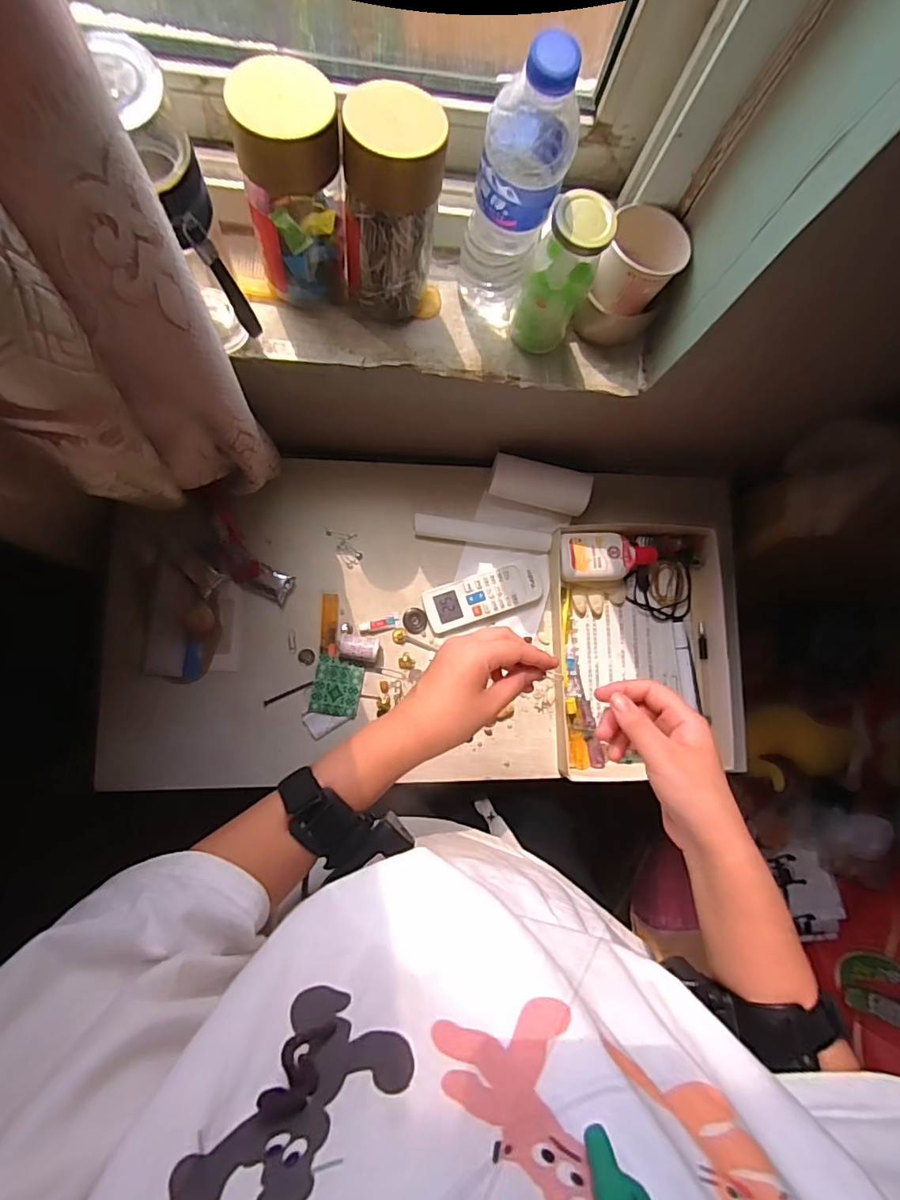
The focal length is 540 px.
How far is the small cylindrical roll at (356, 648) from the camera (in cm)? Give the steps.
Edges: (337, 649), (380, 649)
Physical size ≈ 5.2 cm
Apparent size = 380 - 337 = 43 px
Depth = focal length * physical size / apparent size = 540 * 5.2 / 43 = 65.3 cm
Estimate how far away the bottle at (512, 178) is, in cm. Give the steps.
Edges: (553, 28), (494, 326)
Physical size ≈ 23.6 cm
Apparent size = sqrt((553 - 494)^2 + (326 - 28)^2) = 304 px
Depth = focal length * physical size / apparent size = 540 * 23.6 / 304 = 41.9 cm
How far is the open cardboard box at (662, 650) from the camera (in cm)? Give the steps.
Edges: (641, 532), (640, 781)
Physical size ≈ 31.8 cm
Apparent size = sqrt((641 - 640)^2 + (781 - 532)^2) = 249 px
Depth = focal length * physical size / apparent size = 540 * 31.8 / 249 = 69.0 cm
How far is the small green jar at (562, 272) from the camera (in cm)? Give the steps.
Edges: (596, 192), (529, 354)
Physical size ≈ 14.9 cm
Apparent size = sqrt((596 - 529)^2 + (354 - 192)^2) = 175 px
Depth = focal length * physical size / apparent size = 540 * 14.9 / 175 = 46.0 cm
